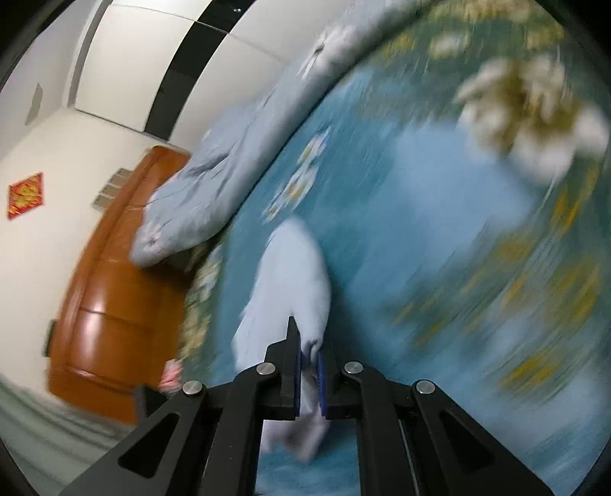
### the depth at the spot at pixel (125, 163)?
1245 millimeters

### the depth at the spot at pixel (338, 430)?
161 millimeters

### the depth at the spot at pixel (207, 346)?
541 millimeters

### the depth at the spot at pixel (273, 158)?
578 millimeters

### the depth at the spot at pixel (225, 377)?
392 millimeters

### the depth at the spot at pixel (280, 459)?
201 millimeters

